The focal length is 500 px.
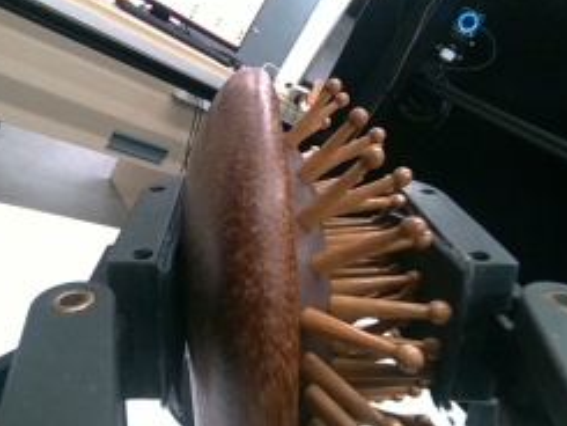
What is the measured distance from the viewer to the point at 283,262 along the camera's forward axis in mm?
72

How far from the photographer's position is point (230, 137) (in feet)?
0.272

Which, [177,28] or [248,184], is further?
[177,28]

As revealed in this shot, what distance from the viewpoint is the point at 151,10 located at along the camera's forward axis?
169.8 centimetres

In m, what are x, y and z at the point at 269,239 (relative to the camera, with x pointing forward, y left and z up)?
(0.072, 0.002, -0.004)

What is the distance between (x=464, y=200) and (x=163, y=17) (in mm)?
1175

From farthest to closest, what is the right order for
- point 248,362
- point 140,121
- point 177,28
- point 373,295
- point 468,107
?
1. point 177,28
2. point 140,121
3. point 468,107
4. point 373,295
5. point 248,362

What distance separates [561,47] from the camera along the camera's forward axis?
1.339 m

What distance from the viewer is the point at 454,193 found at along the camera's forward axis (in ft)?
4.976

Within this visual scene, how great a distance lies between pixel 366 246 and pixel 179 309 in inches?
1.32

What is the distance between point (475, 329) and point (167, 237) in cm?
5.1

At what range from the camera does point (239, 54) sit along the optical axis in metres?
4.859

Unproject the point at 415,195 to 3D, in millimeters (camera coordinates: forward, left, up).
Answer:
(107, -27, 4)

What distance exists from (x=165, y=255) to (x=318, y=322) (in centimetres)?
2.7

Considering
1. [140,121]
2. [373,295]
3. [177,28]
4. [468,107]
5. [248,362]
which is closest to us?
[248,362]

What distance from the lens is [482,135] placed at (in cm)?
147.7

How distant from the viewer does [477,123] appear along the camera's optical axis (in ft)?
4.907

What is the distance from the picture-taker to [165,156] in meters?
1.689

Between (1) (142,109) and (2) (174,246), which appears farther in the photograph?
(1) (142,109)

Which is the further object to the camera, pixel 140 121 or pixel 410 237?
pixel 140 121

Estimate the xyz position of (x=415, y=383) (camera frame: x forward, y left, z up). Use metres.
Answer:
(0.087, -0.022, -0.028)

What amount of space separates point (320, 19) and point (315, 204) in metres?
5.273
